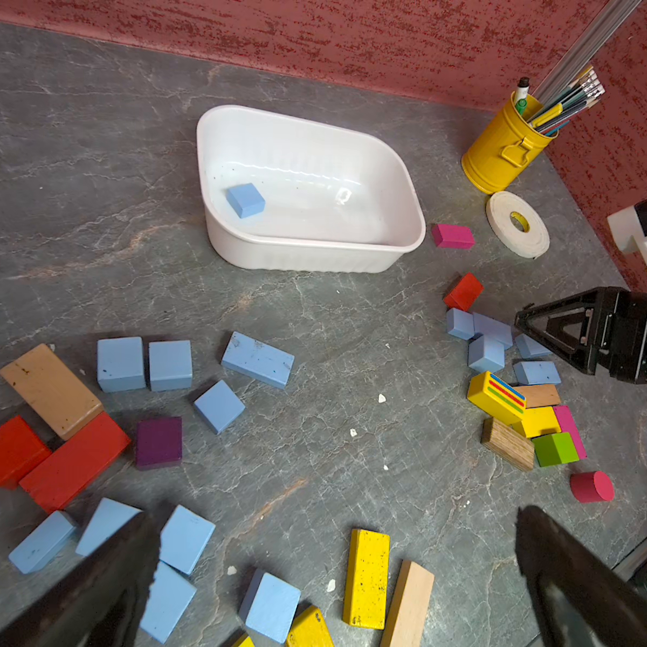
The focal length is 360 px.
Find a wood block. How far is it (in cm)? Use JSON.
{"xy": [38, 376], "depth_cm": 24.7}
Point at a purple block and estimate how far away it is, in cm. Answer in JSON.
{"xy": [160, 434], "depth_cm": 26.1}
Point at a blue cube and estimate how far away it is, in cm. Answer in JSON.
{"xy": [167, 353], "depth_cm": 28.6}
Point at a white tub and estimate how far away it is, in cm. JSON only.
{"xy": [343, 219], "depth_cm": 46.1}
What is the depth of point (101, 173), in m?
0.363
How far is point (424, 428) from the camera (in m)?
0.383
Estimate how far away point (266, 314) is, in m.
0.368
